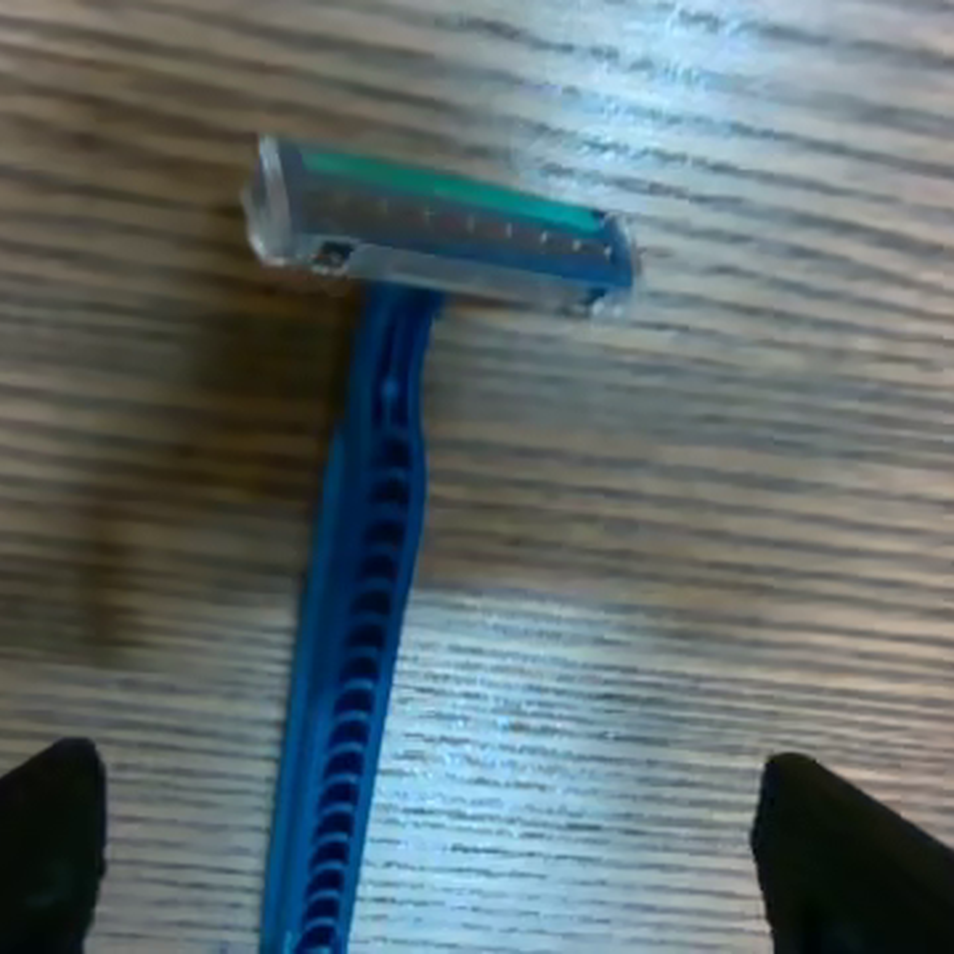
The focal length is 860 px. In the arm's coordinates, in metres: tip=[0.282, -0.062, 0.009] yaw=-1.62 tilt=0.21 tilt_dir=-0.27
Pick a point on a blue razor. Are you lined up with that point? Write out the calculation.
Blue razor: at (361, 610)
Spot straight below the gripper: (424, 698)
Gap right in the picture ≈ -0.008 m
Gap up in the picture ≈ 0.015 m
Picture right, in the arm's axes = (cos(yaw), sin(yaw)) = (cos(-1.62), sin(-1.62)) = (-0.049, -0.999)
Picture up, in the arm's axes = (-sin(yaw), cos(yaw)) = (0.999, -0.049)
Move = gap right * picture right + gap up * picture up = -0.008 * (-0.049, -0.999) + 0.015 * (0.999, -0.049) = (0.015, 0.007) m
New position = tip + move = (0.282, -0.062) + (0.015, 0.007) = (0.297, -0.055) m
Length of the move = sqrt(0.015^2 + 0.007^2) = 0.017 m
Lined up (within 0.02 m)? 0.017 < 0.02, so yes
